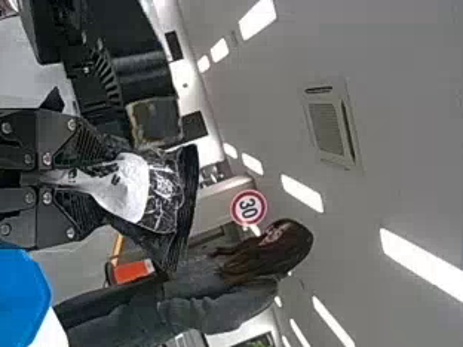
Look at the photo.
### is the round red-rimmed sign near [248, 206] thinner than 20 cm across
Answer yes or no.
no

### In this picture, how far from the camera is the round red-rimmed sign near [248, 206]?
4.022 m

